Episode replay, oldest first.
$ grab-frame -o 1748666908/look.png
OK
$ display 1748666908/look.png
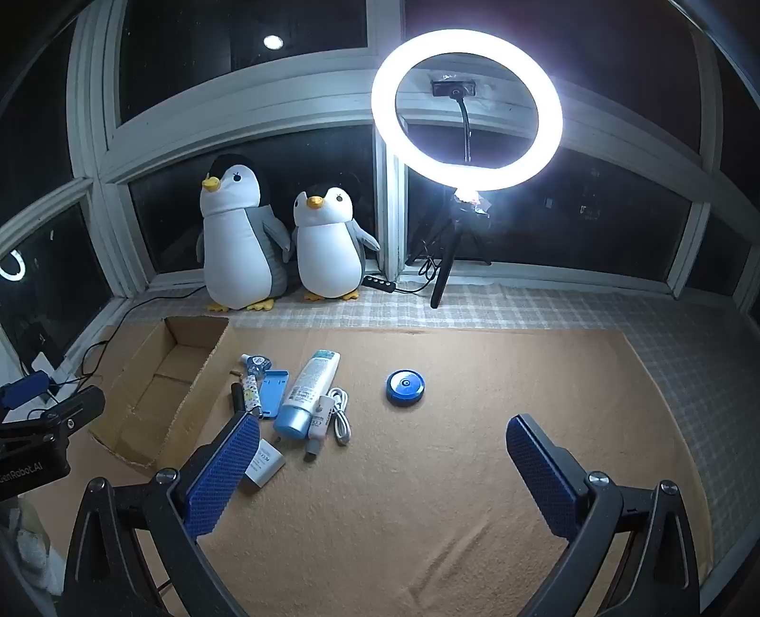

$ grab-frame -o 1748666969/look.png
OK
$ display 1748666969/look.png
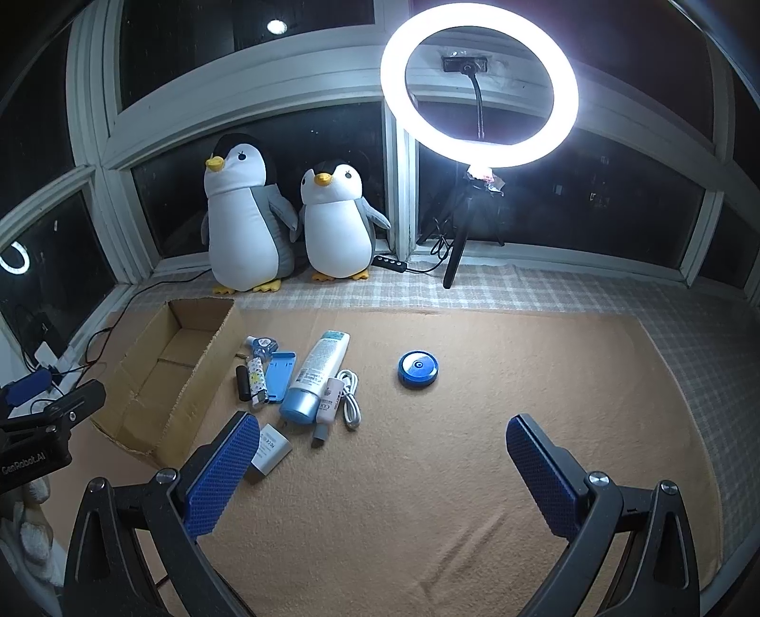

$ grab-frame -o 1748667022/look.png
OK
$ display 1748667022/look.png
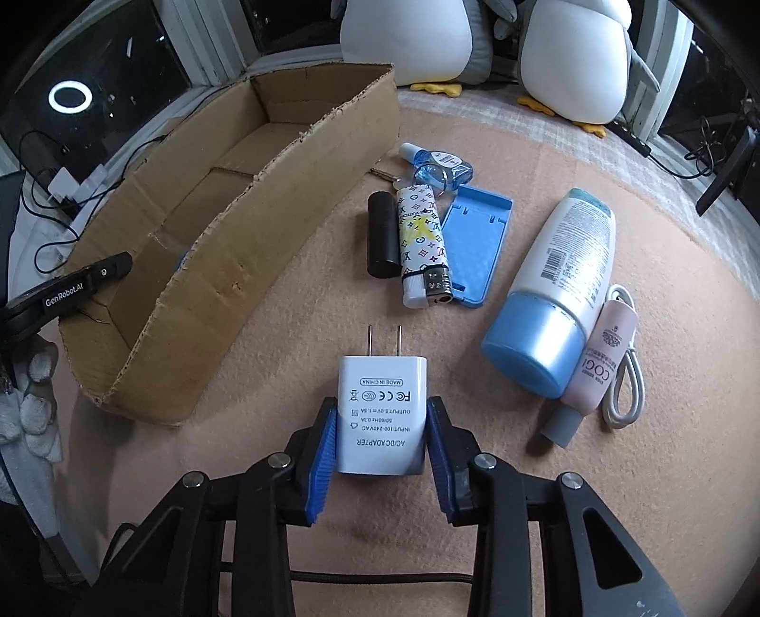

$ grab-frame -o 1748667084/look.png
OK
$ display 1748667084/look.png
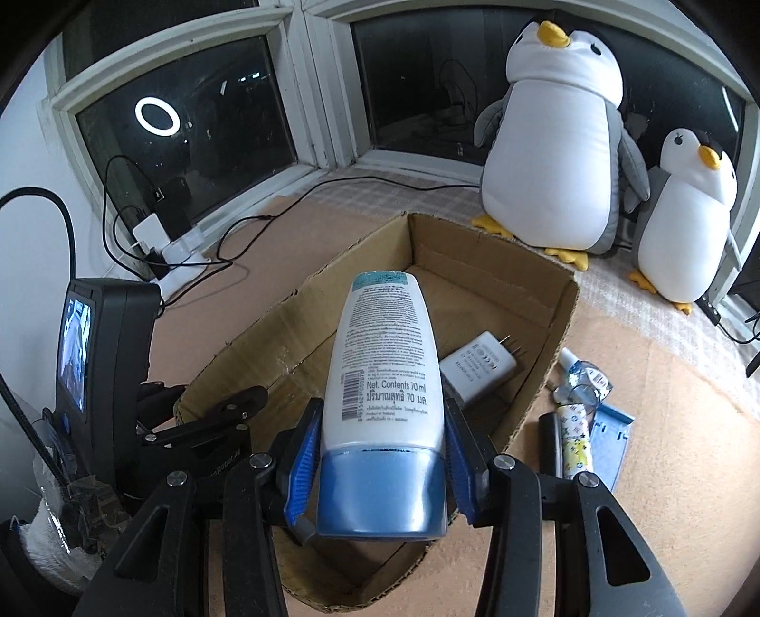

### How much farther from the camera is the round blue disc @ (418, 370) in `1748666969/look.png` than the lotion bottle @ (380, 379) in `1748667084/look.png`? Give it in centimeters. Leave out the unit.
25

